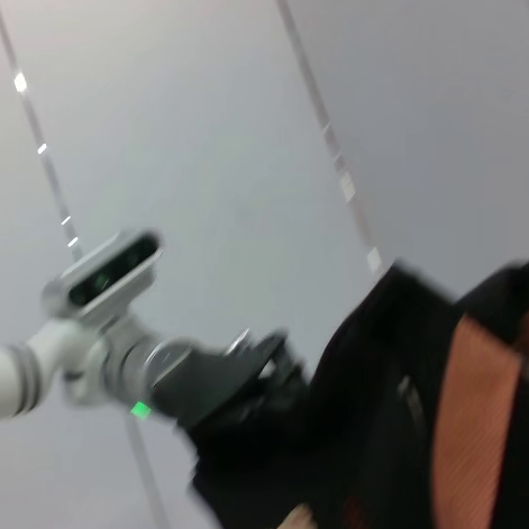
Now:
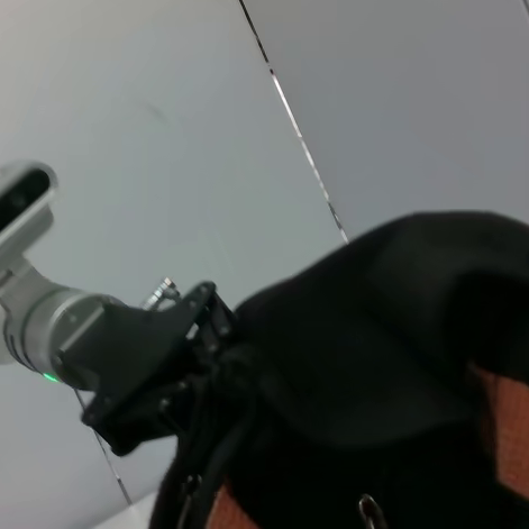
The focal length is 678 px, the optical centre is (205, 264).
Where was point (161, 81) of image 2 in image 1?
[219, 178]
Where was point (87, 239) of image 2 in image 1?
[140, 310]
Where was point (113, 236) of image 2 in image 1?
[164, 310]
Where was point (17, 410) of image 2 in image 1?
[59, 462]
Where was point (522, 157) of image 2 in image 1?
out of view
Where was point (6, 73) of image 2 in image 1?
[87, 160]
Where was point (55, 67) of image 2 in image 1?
[130, 159]
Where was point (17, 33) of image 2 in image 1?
[101, 127]
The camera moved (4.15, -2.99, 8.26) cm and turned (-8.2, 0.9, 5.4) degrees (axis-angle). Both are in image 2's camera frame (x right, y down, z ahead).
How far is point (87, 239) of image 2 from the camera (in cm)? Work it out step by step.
In image 1: (140, 310)
Lens distortion: small
Corrected for the turn = (140, 310) rotated by (8.2, -0.9, -5.4) degrees = (129, 219)
Shift in x = 129 - 87 = 42 px
Pixels from centre = 129 - 205 = -76 px
Depth = (focal length × move right - pixels from centre × move ahead) / shift = (678 × 4.15 - (-76) × 8.26) / 42 = (2813.7 - (-627.76)) / 42 = 3441.46 / 42 = 81.9 cm
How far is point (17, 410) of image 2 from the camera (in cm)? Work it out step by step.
In image 1: (59, 462)
Lens distortion: small
Corrected for the turn = (59, 462) rotated by (8.2, -0.9, -5.4) degrees = (67, 374)
Shift in x = 67 - 17 = 50 px
Pixels from centre = 67 - 205 = -138 px
Depth = (focal length × move right - pixels from centre × move ahead) / shift = (678 × 4.15 - (-138) × 8.26) / 50 = (2813.7 - (-1139.88)) / 50 = 3953.58 / 50 = 79.1 cm
